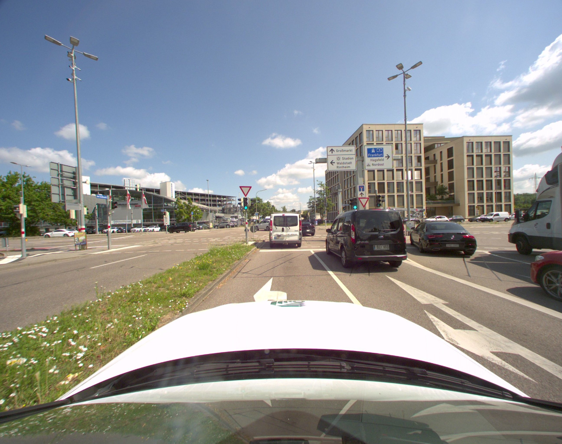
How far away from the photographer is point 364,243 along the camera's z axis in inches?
232

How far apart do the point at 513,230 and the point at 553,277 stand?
6.83 meters

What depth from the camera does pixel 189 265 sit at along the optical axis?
6710mm

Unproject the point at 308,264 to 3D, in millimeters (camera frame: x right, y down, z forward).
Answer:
(818, 1485, 7265)

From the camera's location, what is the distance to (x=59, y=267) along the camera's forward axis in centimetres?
805

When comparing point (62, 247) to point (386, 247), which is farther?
point (62, 247)

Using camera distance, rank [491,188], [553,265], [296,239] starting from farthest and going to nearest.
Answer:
[491,188] > [296,239] > [553,265]

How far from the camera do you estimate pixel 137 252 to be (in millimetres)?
11663

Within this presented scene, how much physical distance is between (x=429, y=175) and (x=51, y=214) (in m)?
100

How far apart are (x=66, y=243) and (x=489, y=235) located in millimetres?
39462

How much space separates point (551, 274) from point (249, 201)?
181 ft

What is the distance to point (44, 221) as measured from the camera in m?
47.2

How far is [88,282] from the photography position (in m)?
5.60

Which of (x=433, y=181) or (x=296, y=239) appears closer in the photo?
(x=296, y=239)

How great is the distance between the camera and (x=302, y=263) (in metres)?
7.40

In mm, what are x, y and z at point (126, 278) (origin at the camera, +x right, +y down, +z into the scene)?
(-4394, 1588, 5820)

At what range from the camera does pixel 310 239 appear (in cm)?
1730

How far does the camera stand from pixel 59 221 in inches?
1567

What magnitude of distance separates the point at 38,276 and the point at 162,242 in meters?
11.5

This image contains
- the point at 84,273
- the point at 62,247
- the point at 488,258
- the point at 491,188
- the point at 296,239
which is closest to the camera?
the point at 84,273

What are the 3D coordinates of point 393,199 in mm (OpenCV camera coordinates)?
(29612, -5701, 57199)

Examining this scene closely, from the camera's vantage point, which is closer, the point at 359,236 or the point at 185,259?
the point at 359,236

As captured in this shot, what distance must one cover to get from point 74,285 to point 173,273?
2447mm
